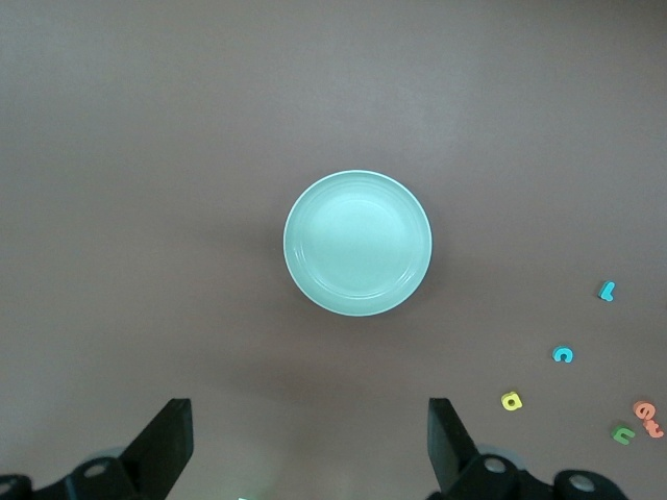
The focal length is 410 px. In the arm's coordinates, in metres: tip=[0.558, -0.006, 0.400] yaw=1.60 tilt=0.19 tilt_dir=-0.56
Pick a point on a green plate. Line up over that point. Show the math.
Green plate: pixel (357, 229)
Spot straight below the gripper: (359, 229)
Error right in the picture ≈ -0.001 m
Error up in the picture ≈ 0.001 m
Picture right, in the arm's axes = (cos(yaw), sin(yaw)) = (cos(1.60), sin(1.60)) = (-0.029, 1.000)
Picture up, in the arm's axes = (-sin(yaw), cos(yaw)) = (-1.000, -0.029)
Move = error right × picture right + error up × picture up = -0.001 × (-0.029, 1.000) + 0.001 × (-1.000, -0.029) = (-0.001, -0.001) m
Goal = tip + move = (0.558, -0.006) + (-0.001, -0.001) = (0.557, -0.007) m
Length of the move = √((-0.001)² + (-0.001)²) = 0.001 m
Lined up before moving (within 0.02 m)? 0.001 < 0.02, so yes
